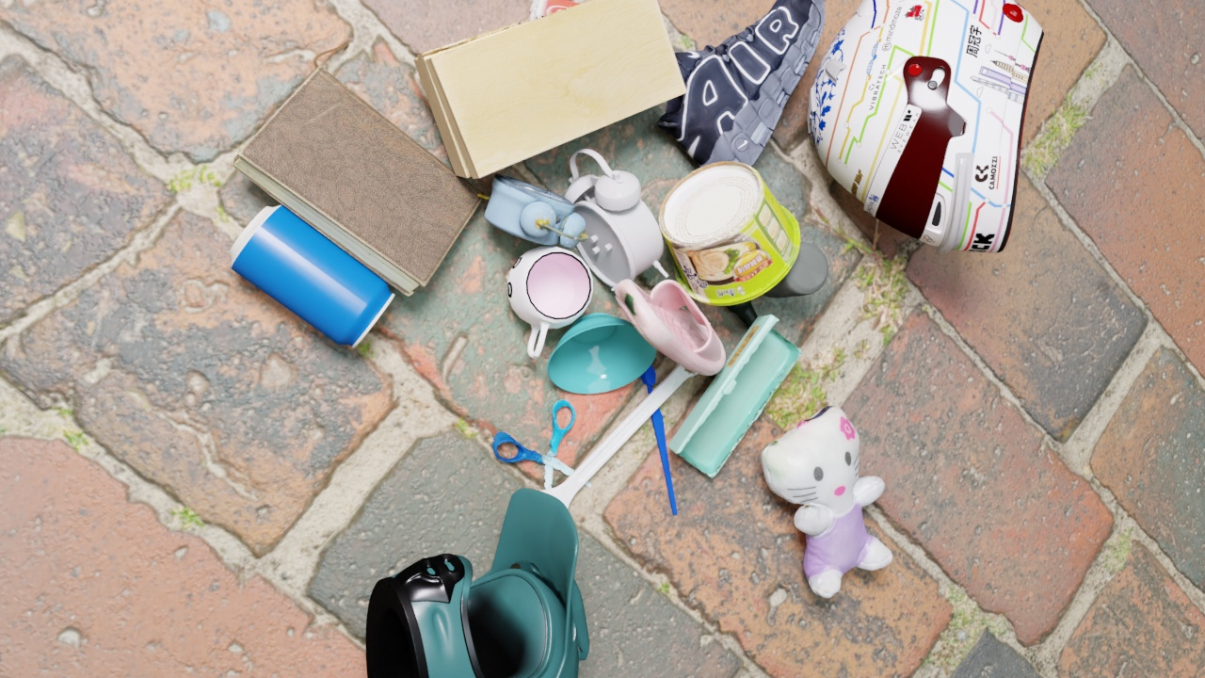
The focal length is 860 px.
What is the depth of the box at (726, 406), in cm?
98.3
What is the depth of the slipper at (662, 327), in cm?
91.6
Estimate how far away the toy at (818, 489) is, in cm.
103.4
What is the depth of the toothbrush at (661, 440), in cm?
100.4
